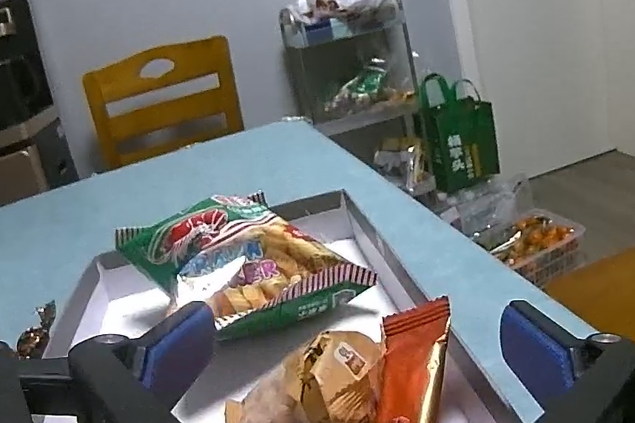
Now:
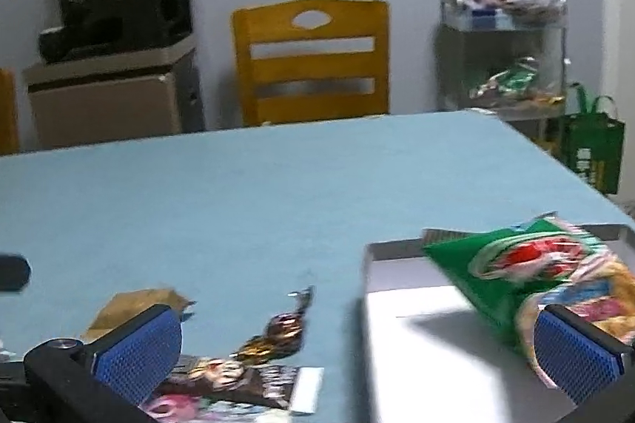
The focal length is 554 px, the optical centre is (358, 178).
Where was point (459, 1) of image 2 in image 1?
[292, 19]
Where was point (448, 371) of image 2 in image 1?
hidden
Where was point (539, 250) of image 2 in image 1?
[187, 228]
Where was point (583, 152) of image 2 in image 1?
[453, 139]
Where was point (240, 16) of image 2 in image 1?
[90, 79]
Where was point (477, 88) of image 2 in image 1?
[331, 100]
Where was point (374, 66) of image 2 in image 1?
[223, 101]
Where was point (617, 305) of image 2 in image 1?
[272, 267]
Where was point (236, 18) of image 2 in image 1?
[87, 82]
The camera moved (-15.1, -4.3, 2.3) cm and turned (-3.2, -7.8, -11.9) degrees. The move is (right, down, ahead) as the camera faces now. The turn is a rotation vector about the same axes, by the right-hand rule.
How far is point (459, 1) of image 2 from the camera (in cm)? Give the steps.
Match in image 1: (292, 19)
Lens distortion: too large to triangulate
Estimated depth ≈ 143.5 cm
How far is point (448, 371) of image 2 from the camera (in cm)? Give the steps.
Match in image 1: hidden, so can't triangulate
Estimated depth ≈ 29.6 cm
